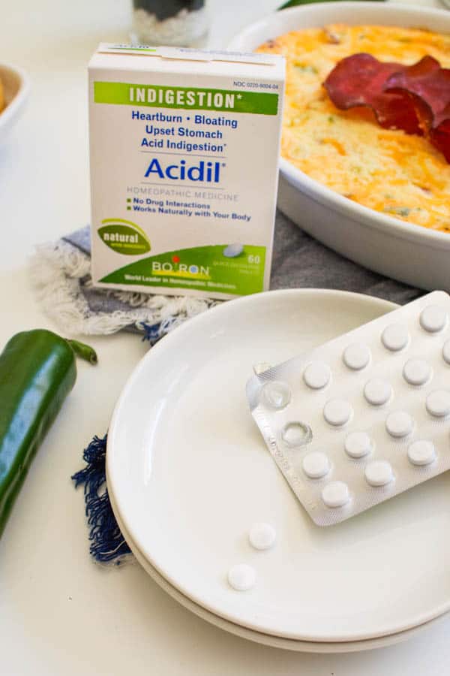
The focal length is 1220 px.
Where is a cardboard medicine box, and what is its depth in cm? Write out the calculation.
Pixel: (184, 168)
Edge pixels: (181, 49), (186, 292)
Apparent size = √((186 − 181)² + (292 − 49)²) = 243 px
Physical size ≈ 11.0 cm
Depth = focal length × physical size / apparent size = 1220 × 11.0 / 243 = 55.2 cm
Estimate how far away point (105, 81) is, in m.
0.54
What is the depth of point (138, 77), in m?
0.53
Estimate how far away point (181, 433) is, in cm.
50.8
